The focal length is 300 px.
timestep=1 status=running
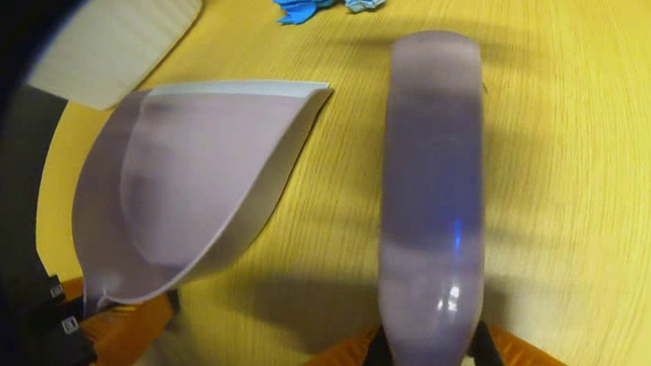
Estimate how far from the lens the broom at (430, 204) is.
about 9.2 cm
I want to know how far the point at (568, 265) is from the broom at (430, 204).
about 8.5 cm
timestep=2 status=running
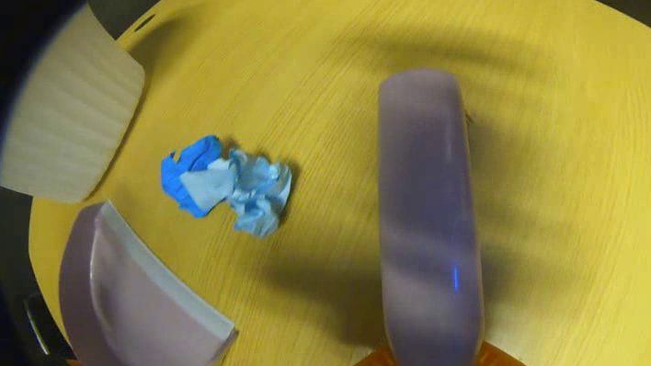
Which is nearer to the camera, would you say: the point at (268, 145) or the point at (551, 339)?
the point at (551, 339)
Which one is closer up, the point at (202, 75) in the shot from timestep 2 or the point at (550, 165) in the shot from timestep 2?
the point at (550, 165) in the shot from timestep 2
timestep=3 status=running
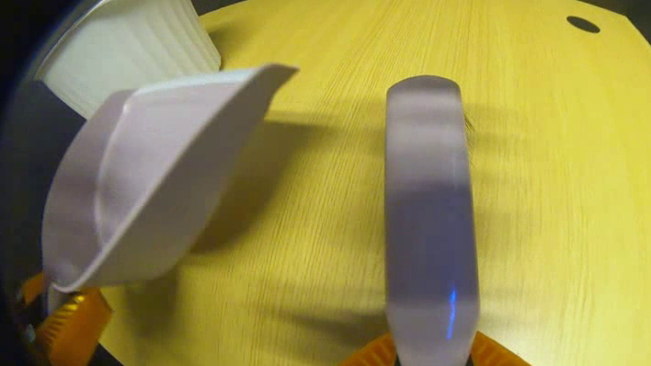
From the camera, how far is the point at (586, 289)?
about 10.7 cm
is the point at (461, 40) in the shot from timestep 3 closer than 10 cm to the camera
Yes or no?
no
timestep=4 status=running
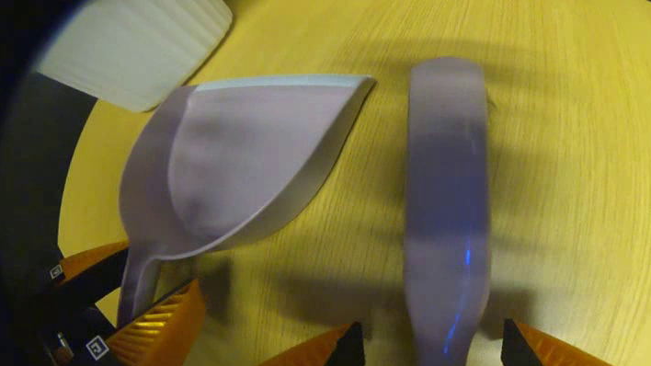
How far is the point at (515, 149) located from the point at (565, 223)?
about 5.7 cm
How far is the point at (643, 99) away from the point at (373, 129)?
about 20.5 cm
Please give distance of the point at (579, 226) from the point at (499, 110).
about 9.4 cm
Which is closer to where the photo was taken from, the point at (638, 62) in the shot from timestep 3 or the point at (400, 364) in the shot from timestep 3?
the point at (400, 364) in the shot from timestep 3
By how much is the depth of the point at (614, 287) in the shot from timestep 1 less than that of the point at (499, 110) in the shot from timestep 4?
7.0 cm
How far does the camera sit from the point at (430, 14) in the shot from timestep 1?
about 16.3 cm
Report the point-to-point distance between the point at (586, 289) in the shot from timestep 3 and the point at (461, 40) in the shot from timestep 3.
about 25.8 cm
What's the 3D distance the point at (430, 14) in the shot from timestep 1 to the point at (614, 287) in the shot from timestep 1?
about 22.4 cm
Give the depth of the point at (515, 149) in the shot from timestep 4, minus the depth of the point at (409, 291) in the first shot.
5.3 cm
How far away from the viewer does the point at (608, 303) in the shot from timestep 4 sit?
about 9.2 cm
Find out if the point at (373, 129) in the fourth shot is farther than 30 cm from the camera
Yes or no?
no
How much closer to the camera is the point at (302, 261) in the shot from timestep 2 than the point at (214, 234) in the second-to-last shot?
5.1 cm
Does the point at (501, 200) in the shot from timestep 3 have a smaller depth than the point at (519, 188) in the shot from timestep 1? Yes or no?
no
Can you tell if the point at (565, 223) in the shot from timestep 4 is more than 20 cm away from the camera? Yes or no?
no
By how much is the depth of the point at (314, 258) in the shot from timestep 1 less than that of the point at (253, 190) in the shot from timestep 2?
2.6 cm
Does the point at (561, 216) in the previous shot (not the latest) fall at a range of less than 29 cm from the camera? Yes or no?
yes
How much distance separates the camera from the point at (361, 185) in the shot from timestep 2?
about 15.9 cm
